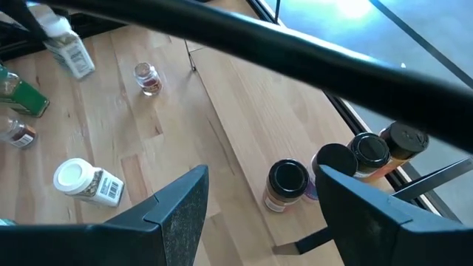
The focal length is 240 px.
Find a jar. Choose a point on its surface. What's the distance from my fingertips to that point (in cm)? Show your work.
Where the fingertips would meet: pixel (264, 174), depth: about 10.9 cm
Jar: pixel (87, 181), depth: about 31.3 cm
Forward = object depth - fingertip depth = 31.3 - 10.9 = 20.4 cm
Right of the fingertips: about -21.3 cm
Down from the fingertips: about 4.4 cm
Distance = sqrt(forward^2 + right^2 + down^2) = sqrt(20.4^2 + (-21.3)^2 + 4.4^2) = 29.8 cm
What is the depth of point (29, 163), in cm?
43.0
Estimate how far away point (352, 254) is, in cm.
7.8
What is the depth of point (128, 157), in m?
0.43
